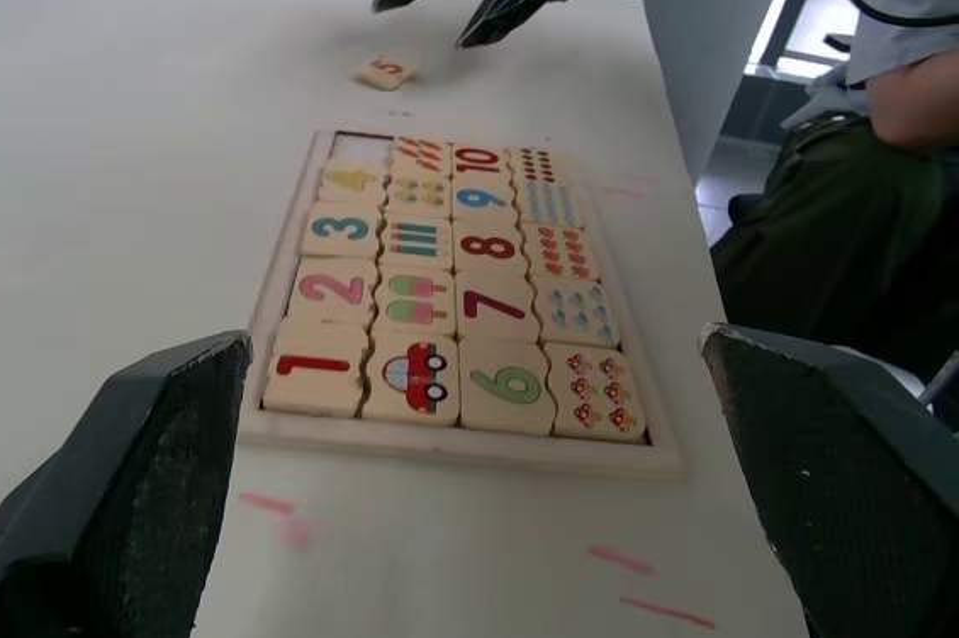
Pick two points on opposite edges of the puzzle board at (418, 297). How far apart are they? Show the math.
Actual span ≈ 13.1 cm
Endpoints: (263, 284), (630, 315)
Apparent span = √((630 − 263)² + (315 − 284)²) = 368 px
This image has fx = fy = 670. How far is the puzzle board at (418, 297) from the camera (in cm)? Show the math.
Depth = focal length × actual span / apparent span = 670 × 13.1 / 368 = 23.9 cm
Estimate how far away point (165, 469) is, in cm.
6.9
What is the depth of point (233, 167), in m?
0.295
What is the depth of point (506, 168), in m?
0.318
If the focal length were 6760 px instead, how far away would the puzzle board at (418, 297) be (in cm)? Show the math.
Depth = focal length × actual span / apparent span = 6760 × 13.1 / 368 = 240.6 cm
